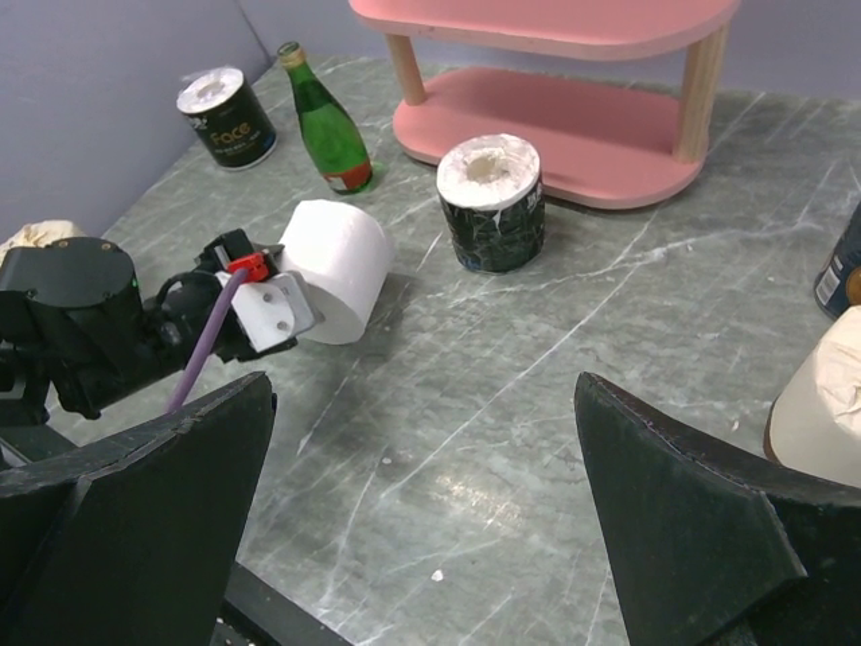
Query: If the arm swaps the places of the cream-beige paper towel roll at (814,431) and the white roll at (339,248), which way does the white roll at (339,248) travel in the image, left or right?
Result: right
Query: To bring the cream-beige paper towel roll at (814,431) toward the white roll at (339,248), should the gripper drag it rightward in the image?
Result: no
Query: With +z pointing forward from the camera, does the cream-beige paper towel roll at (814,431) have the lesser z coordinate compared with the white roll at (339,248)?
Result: yes
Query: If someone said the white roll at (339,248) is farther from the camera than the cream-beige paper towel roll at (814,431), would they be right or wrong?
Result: right
